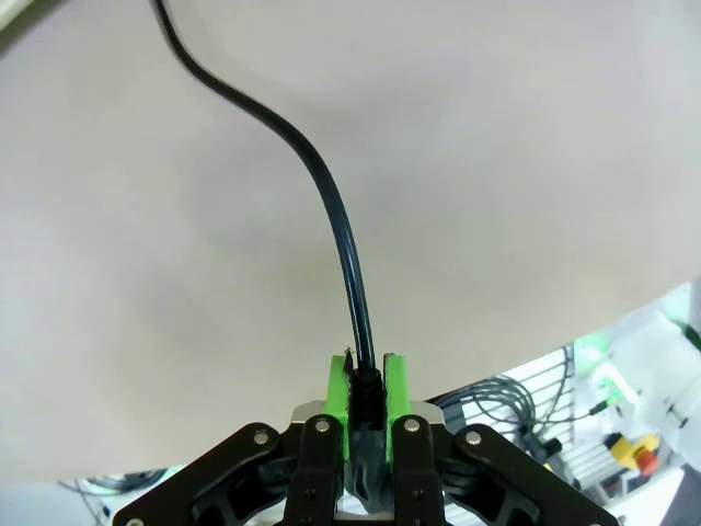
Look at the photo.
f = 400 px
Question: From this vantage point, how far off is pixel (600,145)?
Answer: 9.6 inches

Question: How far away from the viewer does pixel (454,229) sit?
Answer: 10.4 inches

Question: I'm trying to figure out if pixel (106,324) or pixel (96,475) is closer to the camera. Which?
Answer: pixel (106,324)

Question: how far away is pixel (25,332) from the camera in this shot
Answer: 10.8 inches

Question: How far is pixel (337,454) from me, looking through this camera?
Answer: 3.6 inches

